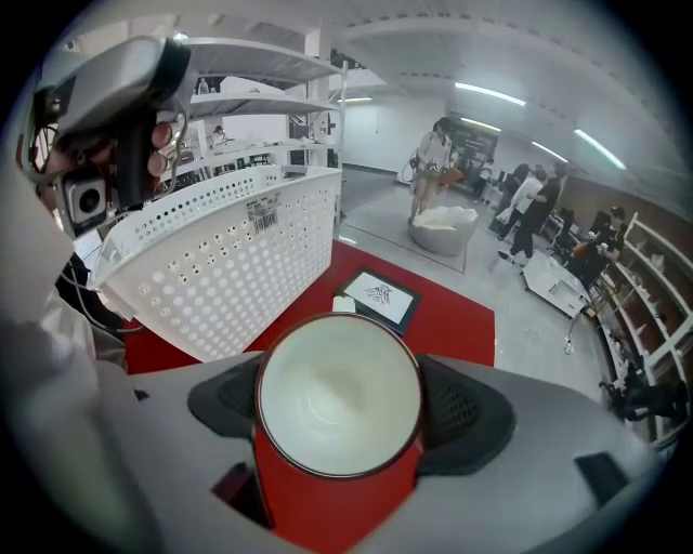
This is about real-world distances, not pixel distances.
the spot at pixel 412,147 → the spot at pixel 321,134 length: 4.21 meters
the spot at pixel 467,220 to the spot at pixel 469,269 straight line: 0.60 meters
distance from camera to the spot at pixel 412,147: 4.01 meters
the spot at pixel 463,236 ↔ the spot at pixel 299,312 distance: 2.01 meters
